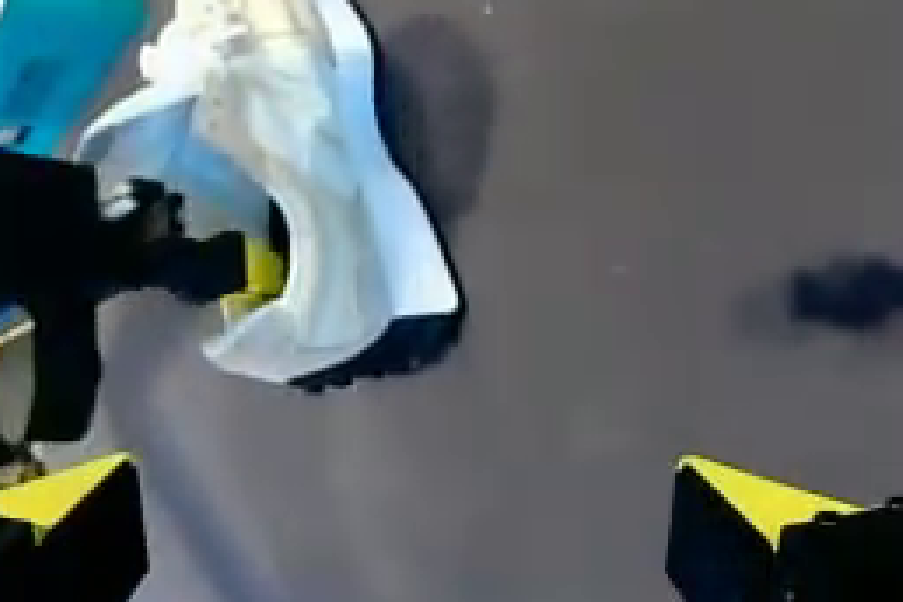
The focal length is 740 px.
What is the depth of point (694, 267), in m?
0.28
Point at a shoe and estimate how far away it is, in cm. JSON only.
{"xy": [264, 57], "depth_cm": 38.3}
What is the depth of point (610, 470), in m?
0.32
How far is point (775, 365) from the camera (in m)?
0.26
